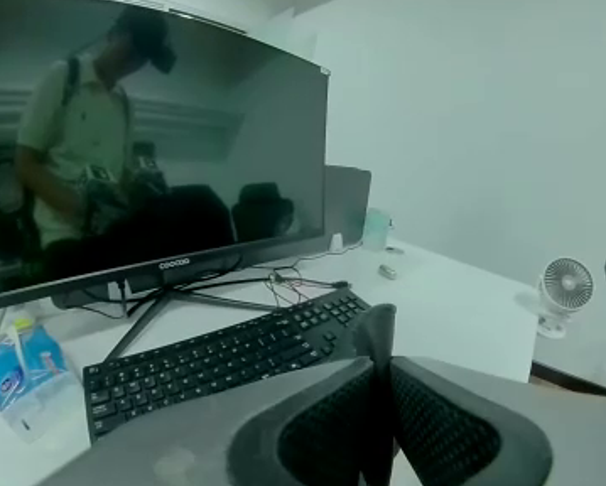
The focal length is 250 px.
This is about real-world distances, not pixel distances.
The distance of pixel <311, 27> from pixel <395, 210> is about 79 inches.
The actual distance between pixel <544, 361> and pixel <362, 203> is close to 53 inches.
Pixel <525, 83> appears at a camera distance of 32 inches.
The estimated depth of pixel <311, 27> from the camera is 80 inches.
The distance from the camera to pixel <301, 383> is 3 inches.
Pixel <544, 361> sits 36 inches from the camera.
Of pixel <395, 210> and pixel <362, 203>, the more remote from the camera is pixel <395, 210>.
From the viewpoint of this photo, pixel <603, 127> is 22 inches away.
